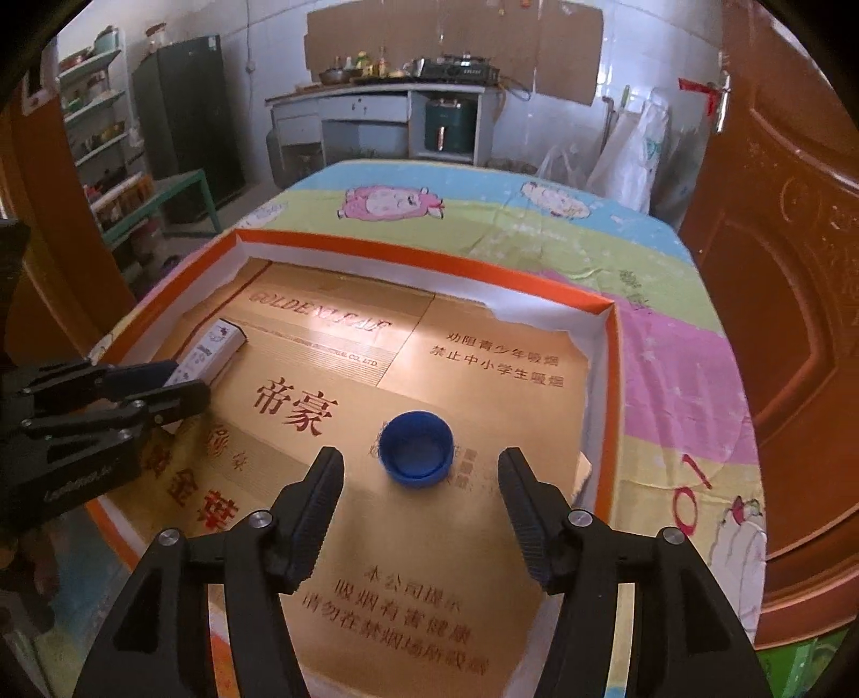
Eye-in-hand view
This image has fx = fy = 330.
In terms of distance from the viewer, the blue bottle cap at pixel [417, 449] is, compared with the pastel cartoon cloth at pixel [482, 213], closer.
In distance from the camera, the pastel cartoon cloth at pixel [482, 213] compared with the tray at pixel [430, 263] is farther.
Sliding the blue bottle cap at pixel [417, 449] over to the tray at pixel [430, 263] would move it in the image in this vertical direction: up.
